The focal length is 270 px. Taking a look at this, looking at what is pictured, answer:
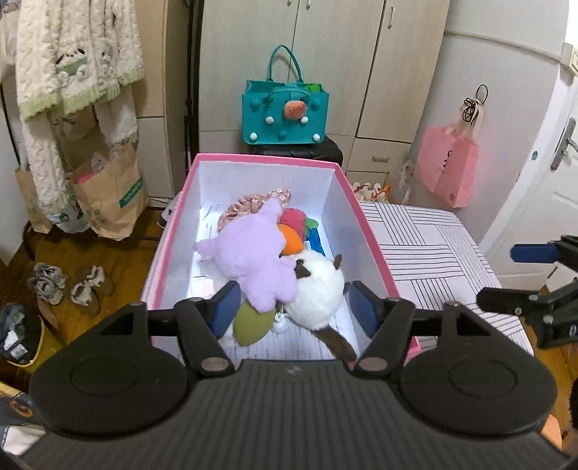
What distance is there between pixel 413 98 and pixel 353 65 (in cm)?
36.5

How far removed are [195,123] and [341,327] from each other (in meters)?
1.017

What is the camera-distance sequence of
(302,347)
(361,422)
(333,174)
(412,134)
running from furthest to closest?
(412,134) → (333,174) → (302,347) → (361,422)

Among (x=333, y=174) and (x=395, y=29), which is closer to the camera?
(x=333, y=174)

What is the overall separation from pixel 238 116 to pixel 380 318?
1.075 m

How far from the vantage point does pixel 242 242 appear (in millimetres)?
270

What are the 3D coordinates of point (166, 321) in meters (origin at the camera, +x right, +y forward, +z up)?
(-0.048, 0.091, -0.038)

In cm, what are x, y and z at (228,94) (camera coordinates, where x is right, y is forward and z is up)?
(-25.2, 95.8, 50.8)

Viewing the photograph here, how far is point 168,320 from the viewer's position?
0.091 m

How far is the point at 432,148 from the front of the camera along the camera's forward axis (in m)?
1.033

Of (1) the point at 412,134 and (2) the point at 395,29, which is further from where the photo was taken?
(1) the point at 412,134

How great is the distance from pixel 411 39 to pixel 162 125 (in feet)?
3.933

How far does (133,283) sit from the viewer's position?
3.360 feet

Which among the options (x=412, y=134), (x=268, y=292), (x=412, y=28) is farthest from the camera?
(x=412, y=134)

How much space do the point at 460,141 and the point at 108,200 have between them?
54.96 inches

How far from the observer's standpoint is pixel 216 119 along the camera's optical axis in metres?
1.017

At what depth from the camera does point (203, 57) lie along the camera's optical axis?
32.89 inches

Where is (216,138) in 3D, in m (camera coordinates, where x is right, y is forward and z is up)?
(-0.318, 1.071, 0.358)

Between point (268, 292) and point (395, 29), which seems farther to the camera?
point (395, 29)

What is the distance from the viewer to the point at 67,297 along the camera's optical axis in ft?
2.794

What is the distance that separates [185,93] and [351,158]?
900 millimetres

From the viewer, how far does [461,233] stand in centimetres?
50.2

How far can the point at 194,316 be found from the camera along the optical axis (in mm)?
90
